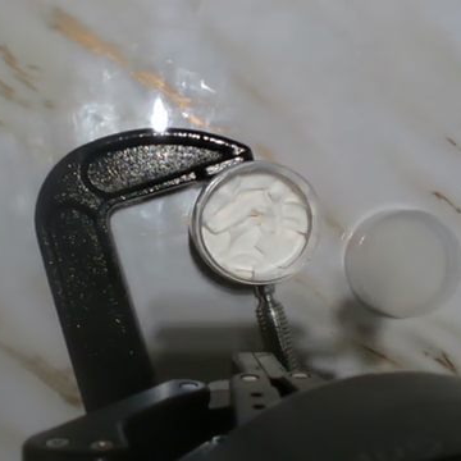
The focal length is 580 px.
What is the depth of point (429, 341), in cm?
36.3
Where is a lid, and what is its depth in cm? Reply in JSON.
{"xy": [400, 261], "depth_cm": 36.2}
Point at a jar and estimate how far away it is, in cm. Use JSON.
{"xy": [254, 220], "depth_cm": 30.8}
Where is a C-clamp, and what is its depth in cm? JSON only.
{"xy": [85, 282], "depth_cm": 35.3}
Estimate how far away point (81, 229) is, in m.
0.351
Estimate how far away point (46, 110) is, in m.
0.362
